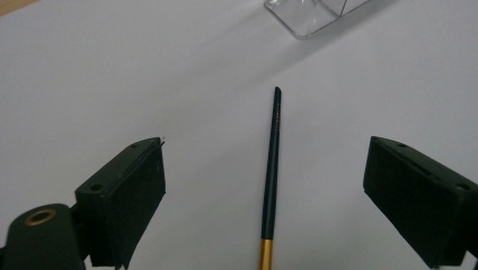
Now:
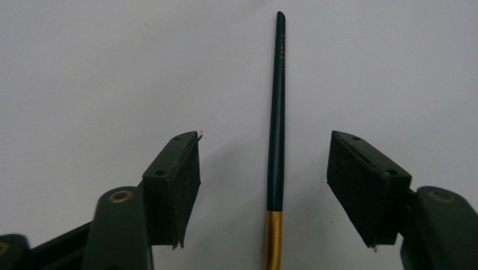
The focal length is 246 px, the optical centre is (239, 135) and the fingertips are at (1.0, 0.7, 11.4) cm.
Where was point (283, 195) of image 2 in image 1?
[275, 223]
